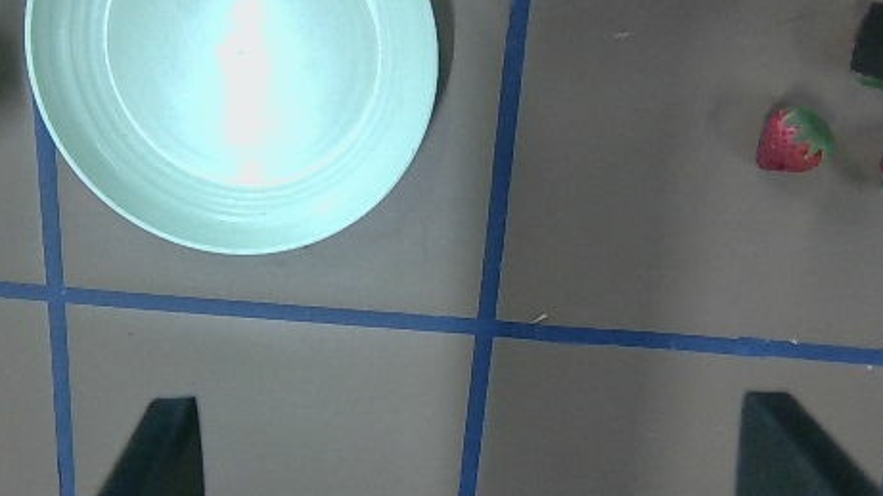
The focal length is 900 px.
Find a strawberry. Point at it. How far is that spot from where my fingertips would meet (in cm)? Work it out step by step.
Where the fingertips would meet: at (468, 411), depth ≈ 15.9 cm
Strawberry: at (795, 140), depth ≈ 41.6 cm
Forward = object depth − fingertip depth = 41.6 − 15.9 = 25.7 cm
Right of the fingertips ≈ 17.0 cm
Down from the fingertips ≈ -6.4 cm
Straight-line distance = √(forward² + right² + down²) = √(25.7² + 17.0² + (-6.4)²) = 31.5 cm
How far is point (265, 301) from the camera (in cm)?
48.7
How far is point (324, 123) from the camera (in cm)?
44.5
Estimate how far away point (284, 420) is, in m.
0.511
